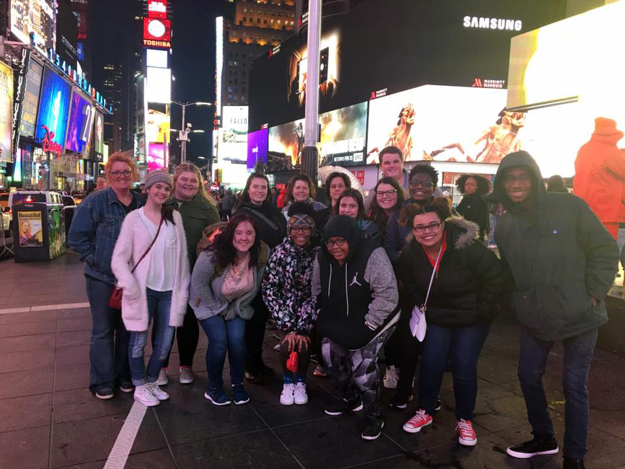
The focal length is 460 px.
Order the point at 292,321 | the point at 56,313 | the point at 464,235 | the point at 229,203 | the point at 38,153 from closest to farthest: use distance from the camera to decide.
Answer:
the point at 464,235 → the point at 292,321 → the point at 56,313 → the point at 229,203 → the point at 38,153

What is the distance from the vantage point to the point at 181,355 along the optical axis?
181 inches

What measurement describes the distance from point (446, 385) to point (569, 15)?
945cm

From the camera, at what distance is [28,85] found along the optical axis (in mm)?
29203

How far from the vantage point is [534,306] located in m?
3.03

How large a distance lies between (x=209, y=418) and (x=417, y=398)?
1.81 metres

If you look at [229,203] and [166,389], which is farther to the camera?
[229,203]

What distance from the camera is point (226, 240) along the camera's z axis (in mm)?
3928

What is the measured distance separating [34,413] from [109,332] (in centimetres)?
82

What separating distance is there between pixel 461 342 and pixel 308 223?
157 centimetres

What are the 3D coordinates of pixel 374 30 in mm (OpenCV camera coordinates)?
(4630, -15311, 34750)

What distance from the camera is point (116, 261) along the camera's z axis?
375 centimetres

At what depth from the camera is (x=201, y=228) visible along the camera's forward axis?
4598 mm

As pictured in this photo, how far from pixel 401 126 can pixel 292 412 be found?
94.2 feet

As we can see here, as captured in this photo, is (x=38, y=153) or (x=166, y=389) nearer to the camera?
(x=166, y=389)

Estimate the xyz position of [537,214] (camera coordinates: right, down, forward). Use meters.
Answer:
(1.48, -0.13, 3.04)

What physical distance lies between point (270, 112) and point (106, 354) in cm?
5403

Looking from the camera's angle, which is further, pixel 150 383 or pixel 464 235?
pixel 150 383

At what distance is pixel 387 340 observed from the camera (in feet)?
12.8

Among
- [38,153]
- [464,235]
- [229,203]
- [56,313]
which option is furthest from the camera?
[38,153]

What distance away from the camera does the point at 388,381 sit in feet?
14.7

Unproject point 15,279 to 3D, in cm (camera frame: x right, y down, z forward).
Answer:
(-603, 92, 938)

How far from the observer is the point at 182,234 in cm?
410
